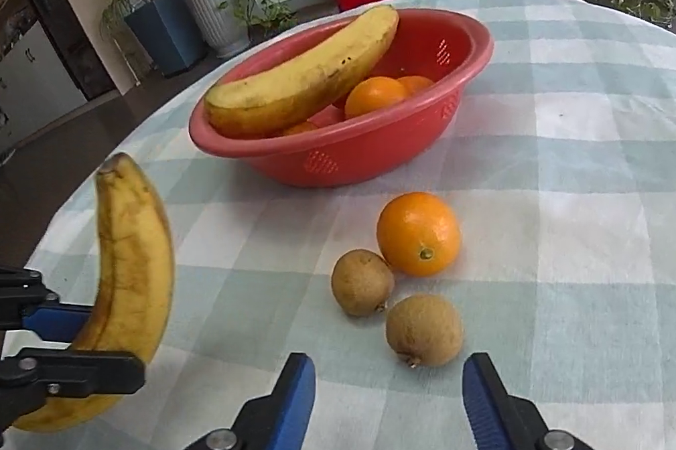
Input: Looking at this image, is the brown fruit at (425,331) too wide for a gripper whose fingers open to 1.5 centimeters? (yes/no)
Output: Yes
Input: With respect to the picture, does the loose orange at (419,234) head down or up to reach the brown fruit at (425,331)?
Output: Down
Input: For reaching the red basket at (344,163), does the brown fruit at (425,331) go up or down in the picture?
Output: Up
